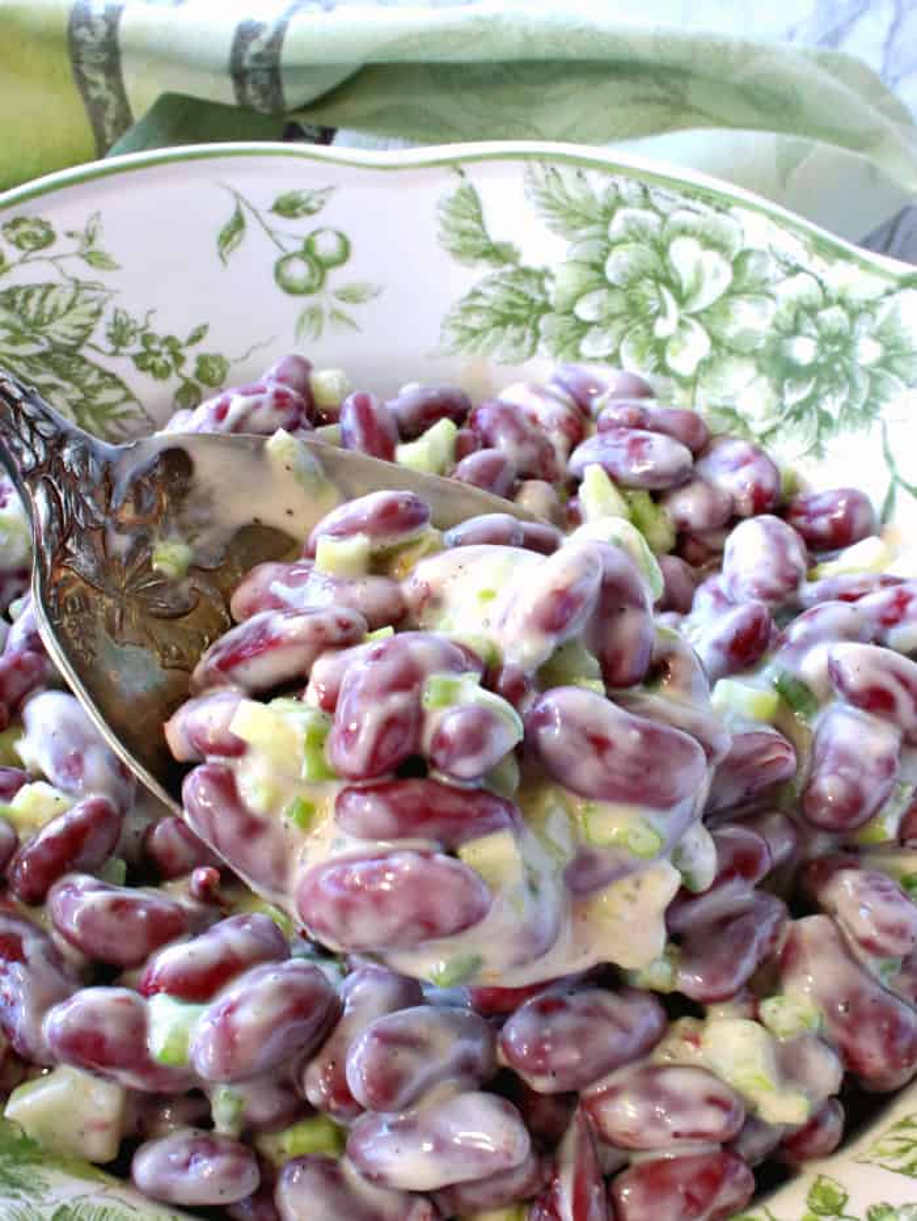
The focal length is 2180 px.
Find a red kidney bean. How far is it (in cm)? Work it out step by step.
Position in the image: (391, 900)
Endpoints: (296, 905), (490, 895)
Size in pixels = √((490 − 296)² + (905 − 895)²) = 194 px
True size ≈ 1.8 cm
Depth = focal length × true size / size in pixels = 2180 × 1.8 / 194 = 20.2 cm
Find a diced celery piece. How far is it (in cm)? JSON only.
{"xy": [301, 1140], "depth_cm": 21.6}
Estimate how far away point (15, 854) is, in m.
0.231
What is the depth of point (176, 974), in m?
0.216
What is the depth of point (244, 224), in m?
0.292
